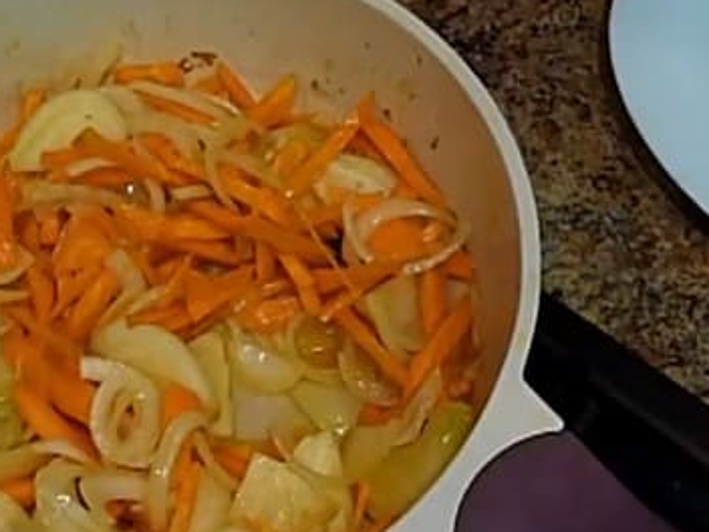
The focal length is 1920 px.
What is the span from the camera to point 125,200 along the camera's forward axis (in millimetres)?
790

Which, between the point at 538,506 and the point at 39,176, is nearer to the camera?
the point at 538,506

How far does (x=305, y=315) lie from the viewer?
76 cm

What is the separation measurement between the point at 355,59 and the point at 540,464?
0.24m

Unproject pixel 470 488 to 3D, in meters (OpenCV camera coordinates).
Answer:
(0.04, 0.07, 0.63)

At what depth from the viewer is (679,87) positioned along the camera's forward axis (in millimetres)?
828

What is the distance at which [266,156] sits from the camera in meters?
0.80

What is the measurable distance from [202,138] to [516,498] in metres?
0.25

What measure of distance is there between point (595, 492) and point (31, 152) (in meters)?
0.30

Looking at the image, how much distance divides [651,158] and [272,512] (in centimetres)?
24

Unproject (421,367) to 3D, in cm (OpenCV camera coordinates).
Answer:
(3, 4, 72)

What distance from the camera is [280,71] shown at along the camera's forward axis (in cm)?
83

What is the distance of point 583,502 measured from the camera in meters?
0.63

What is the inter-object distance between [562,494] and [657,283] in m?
0.19

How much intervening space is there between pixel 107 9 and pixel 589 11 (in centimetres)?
22

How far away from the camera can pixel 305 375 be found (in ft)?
2.48

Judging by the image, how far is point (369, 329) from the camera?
29.6 inches

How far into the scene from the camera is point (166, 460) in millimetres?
709

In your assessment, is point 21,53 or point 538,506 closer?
point 538,506

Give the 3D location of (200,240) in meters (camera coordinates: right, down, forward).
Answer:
(-0.06, -0.01, 0.77)
